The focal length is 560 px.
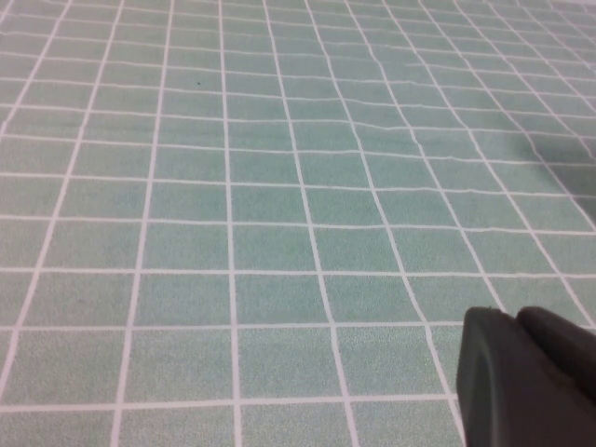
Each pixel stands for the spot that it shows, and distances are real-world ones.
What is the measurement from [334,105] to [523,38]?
0.899ft

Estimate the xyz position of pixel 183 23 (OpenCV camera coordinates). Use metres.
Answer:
(-0.096, -0.181, 0.495)

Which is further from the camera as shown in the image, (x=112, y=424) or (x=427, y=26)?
(x=427, y=26)

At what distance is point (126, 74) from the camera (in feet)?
1.364

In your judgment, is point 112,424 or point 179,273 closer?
point 112,424

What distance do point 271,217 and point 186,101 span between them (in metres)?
0.133

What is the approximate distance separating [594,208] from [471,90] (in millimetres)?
154

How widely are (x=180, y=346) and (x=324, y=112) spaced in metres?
0.229

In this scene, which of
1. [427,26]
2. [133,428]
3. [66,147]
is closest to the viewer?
[133,428]

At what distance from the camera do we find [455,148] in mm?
398

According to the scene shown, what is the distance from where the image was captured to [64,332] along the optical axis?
241 mm

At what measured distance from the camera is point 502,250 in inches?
12.60

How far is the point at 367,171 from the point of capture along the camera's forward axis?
0.361 m

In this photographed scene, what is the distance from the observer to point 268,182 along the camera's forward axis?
340mm

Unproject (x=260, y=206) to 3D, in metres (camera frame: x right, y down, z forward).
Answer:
(-0.019, -0.014, 0.321)

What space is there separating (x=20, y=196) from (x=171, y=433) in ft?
0.536

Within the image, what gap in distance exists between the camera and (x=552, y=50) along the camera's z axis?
0.562 meters

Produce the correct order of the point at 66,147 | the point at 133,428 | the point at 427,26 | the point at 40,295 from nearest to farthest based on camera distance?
the point at 133,428 < the point at 40,295 < the point at 66,147 < the point at 427,26

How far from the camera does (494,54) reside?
0.535 metres

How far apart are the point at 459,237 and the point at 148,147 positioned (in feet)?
0.641

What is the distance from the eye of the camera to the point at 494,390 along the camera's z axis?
82 millimetres

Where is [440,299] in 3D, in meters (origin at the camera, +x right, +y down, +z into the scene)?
(0.074, 0.034, 0.283)

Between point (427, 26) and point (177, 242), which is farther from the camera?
point (427, 26)
